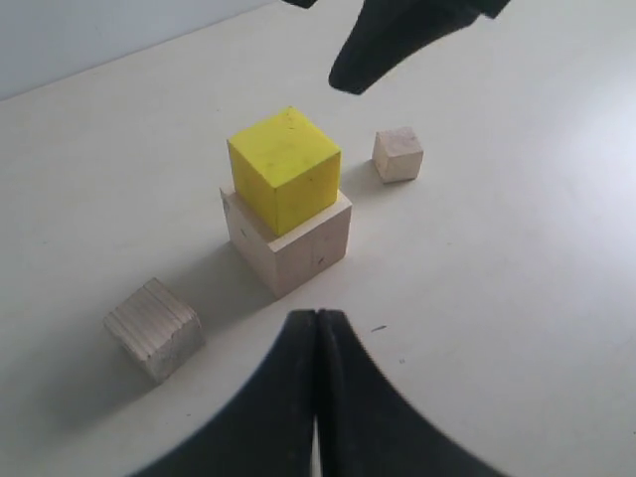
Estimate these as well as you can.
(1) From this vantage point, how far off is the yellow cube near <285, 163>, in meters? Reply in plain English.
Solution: Somewhere near 0.339 m.
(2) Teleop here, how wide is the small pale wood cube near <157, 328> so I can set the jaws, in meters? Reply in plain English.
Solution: I'd say 0.066 m.
